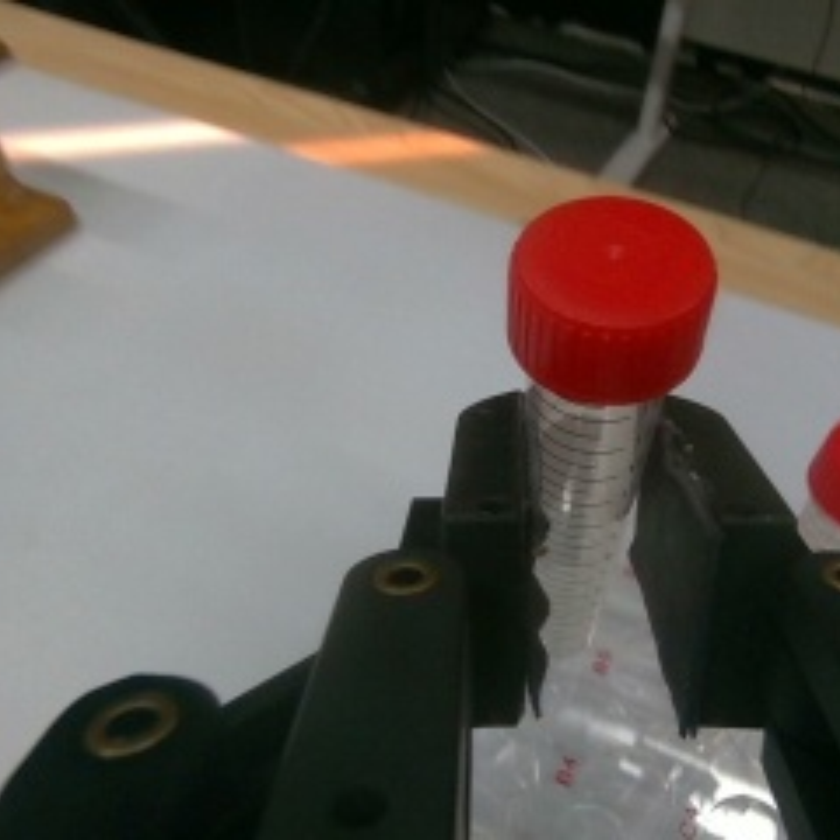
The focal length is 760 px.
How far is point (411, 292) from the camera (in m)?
0.34
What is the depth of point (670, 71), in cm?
156.8
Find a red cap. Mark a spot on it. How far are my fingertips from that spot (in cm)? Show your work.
Where the fingertips would meet: at (569, 463), depth ≈ 11.2 cm
Red cap: at (610, 257), depth ≈ 6.4 cm
Forward = object depth − fingertip depth = 6.4 − 11.2 = -4.8 cm
Right of the fingertips ≈ 0.0 cm
Down from the fingertips ≈ -2.0 cm
Total distance = √(forward² + right² + down²) = √((-4.8)² + 0.0² + (-2.0)²) = 5.2 cm
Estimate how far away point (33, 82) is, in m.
0.44
